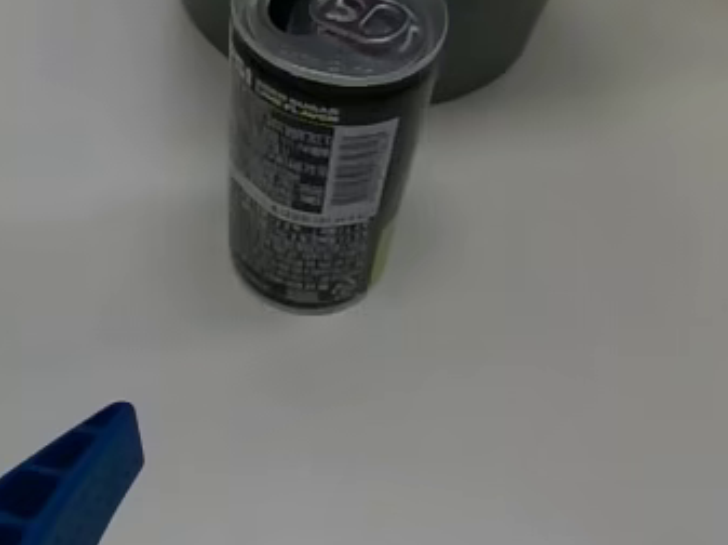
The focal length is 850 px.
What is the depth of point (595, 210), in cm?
32.0
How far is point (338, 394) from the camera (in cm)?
25.4
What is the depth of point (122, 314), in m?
0.255
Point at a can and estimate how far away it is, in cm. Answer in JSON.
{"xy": [331, 74], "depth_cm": 19.3}
